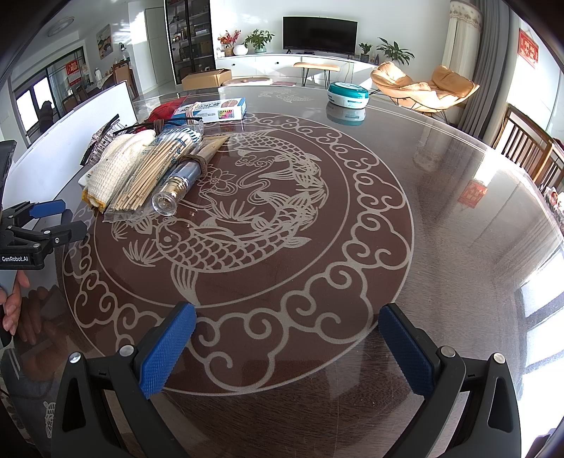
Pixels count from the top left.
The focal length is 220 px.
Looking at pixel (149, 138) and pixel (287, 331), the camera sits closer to pixel (287, 331).
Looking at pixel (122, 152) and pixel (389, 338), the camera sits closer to pixel (389, 338).
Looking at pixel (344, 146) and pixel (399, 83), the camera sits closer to pixel (344, 146).
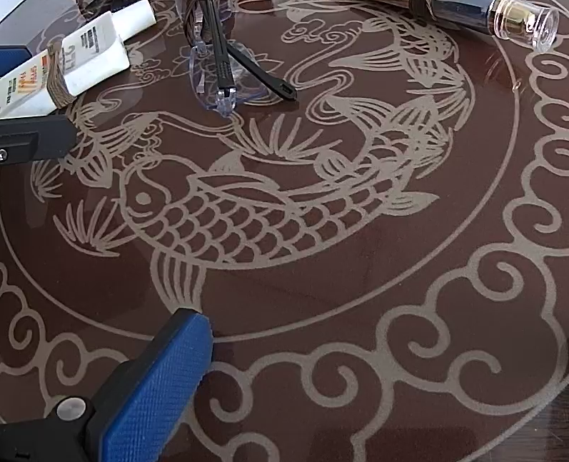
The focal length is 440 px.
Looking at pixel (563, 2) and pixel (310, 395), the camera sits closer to pixel (310, 395).
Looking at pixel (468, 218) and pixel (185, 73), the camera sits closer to pixel (468, 218).
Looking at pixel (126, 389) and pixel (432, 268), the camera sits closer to pixel (126, 389).
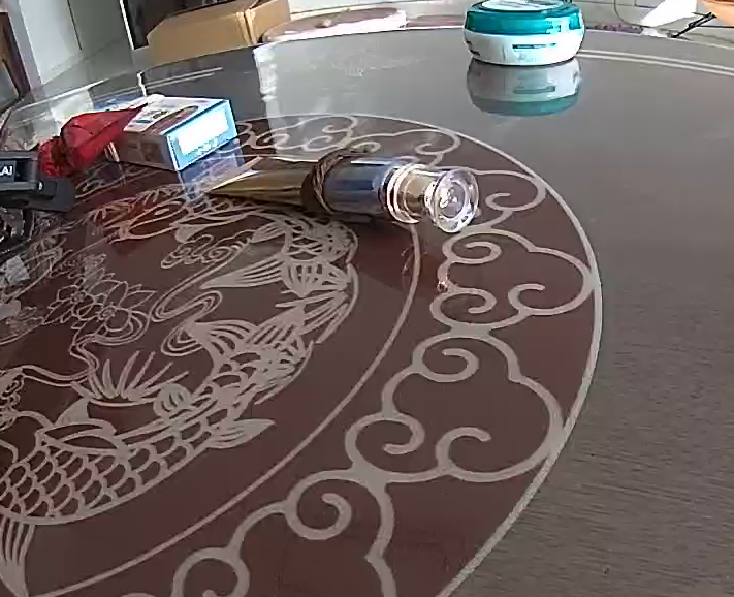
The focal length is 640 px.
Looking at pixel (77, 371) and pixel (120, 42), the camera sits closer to pixel (77, 371).
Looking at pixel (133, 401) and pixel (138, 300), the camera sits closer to pixel (133, 401).
